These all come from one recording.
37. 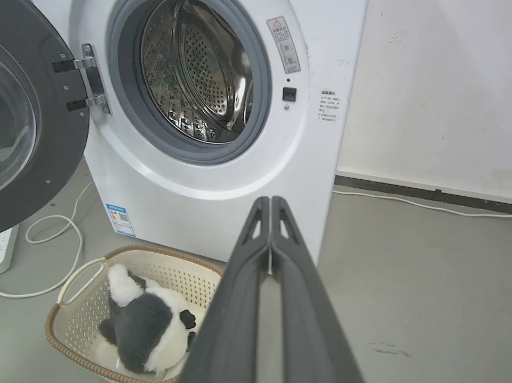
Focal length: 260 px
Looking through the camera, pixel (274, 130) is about 19 inches away.
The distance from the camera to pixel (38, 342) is 22 inches.
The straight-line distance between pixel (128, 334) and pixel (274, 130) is 18 inches.
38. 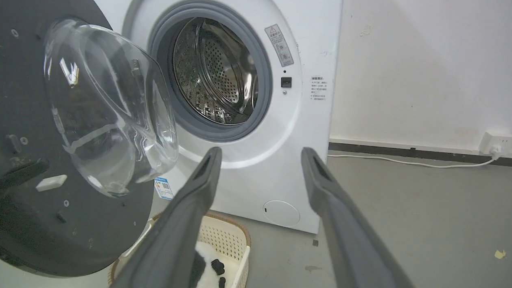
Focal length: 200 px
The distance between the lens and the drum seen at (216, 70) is 33 inches.
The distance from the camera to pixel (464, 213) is 25 inches.
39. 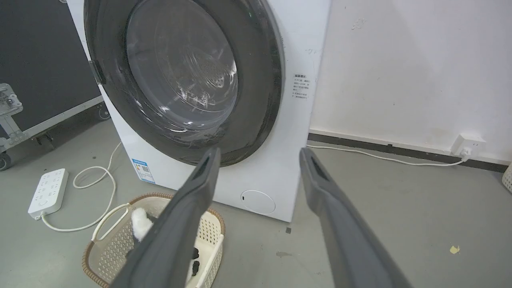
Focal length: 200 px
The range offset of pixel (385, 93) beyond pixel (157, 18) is 15 inches.
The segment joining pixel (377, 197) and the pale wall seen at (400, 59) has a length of 21 inches.
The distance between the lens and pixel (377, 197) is 29 inches.
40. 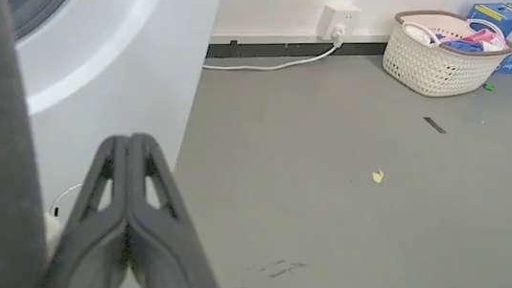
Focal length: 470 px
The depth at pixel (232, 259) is 29 inches.
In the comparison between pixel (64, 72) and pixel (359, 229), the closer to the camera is pixel (64, 72).
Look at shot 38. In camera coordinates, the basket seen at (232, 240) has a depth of 21 inches.
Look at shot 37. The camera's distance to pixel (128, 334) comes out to 19 inches.
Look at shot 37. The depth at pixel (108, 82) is 21 inches.
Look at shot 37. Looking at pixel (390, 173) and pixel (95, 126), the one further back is pixel (390, 173).
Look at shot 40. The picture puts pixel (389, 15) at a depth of 55 inches.
